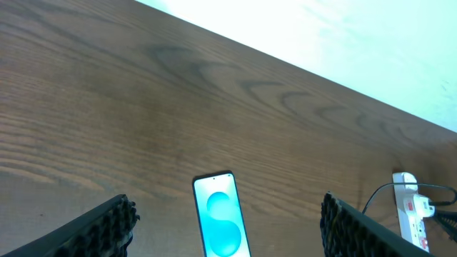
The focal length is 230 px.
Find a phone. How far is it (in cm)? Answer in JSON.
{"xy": [224, 236], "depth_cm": 37.4}
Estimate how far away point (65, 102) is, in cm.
34.6
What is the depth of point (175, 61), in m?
0.44
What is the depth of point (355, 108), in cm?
61.7
